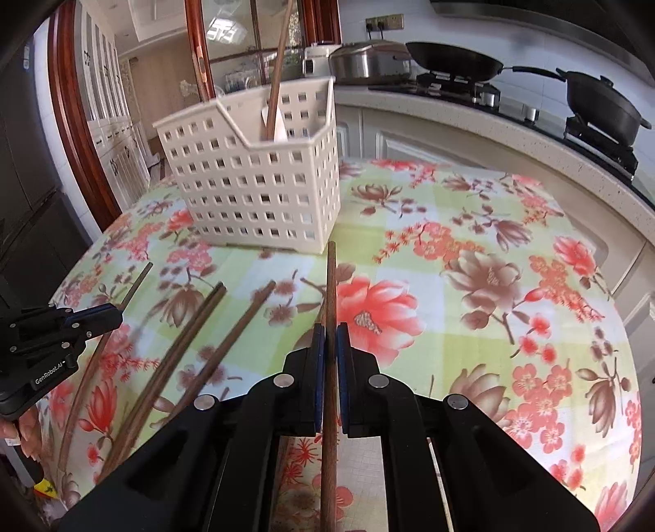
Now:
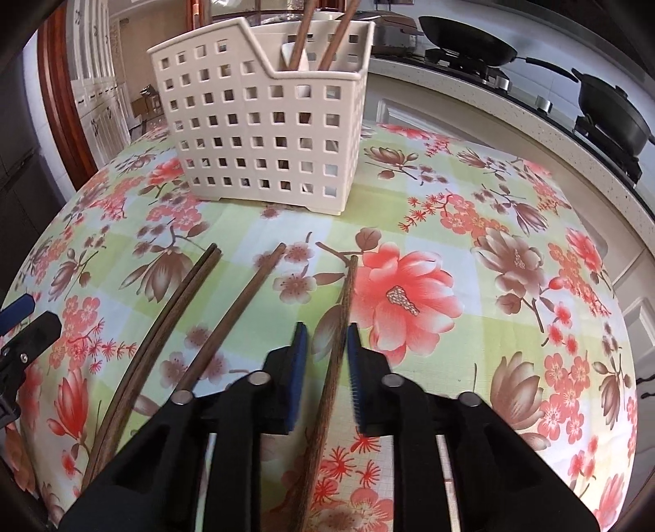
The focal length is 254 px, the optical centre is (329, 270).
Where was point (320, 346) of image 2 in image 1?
hidden
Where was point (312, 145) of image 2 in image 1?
[288, 199]
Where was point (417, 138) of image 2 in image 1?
[404, 170]
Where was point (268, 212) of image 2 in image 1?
[264, 254]
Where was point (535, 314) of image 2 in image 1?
[505, 327]
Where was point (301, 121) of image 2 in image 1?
[277, 181]
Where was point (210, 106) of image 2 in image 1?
[208, 171]
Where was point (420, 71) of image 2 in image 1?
[409, 100]
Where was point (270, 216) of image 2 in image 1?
[265, 258]
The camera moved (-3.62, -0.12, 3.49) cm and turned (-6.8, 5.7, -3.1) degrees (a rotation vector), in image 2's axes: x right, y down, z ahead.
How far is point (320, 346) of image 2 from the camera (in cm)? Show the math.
In image 1: hidden, so can't triangulate
Depth by eye ≈ 12.9 cm
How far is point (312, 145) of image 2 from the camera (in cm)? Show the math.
In image 1: (288, 199)
Lens distortion: too large to triangulate
Depth by eye ≈ 14.6 cm
